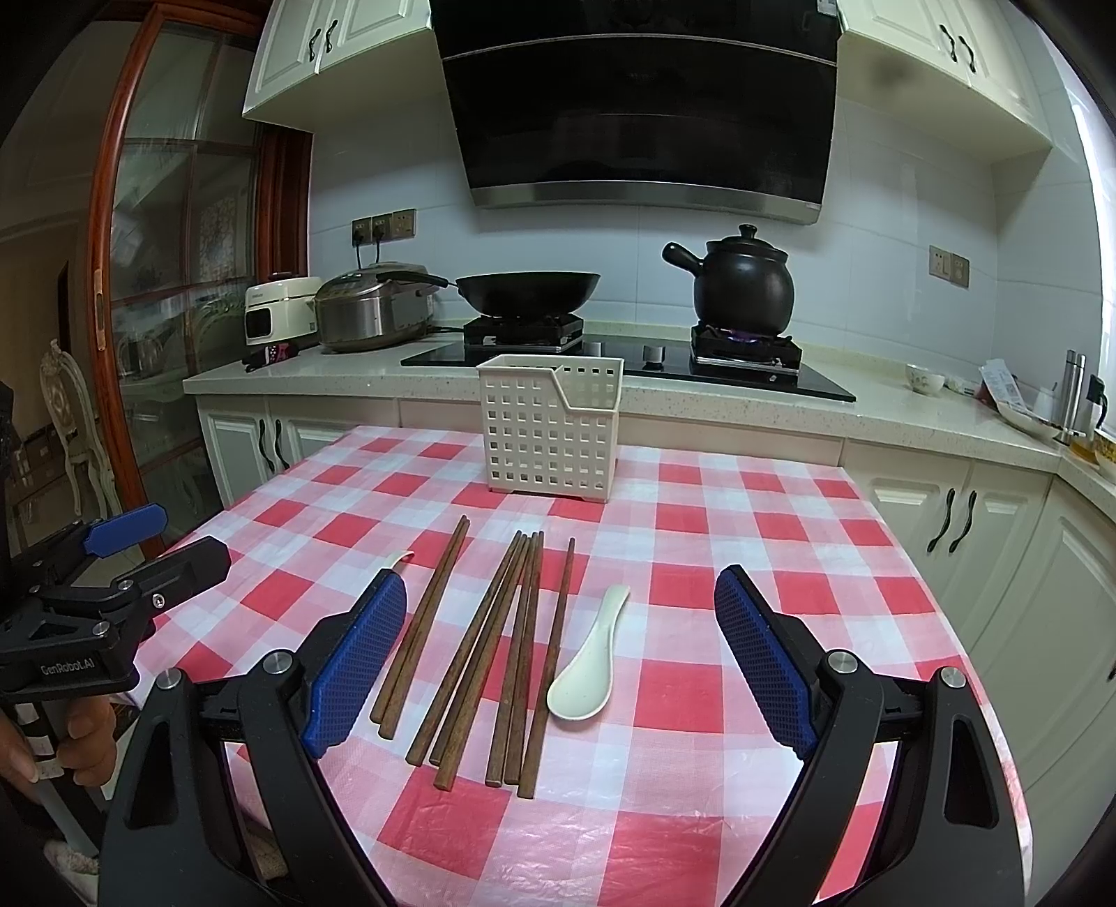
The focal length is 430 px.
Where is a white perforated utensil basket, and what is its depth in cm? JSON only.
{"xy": [552, 411], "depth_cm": 44.0}
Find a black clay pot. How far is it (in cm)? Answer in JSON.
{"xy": [741, 288], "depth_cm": 69.5}
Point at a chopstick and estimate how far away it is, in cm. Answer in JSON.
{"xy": [427, 728], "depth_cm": 20.8}
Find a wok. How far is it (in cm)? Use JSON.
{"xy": [524, 294], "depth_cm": 77.8}
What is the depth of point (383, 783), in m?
0.171
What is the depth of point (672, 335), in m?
1.084
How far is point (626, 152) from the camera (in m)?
0.805
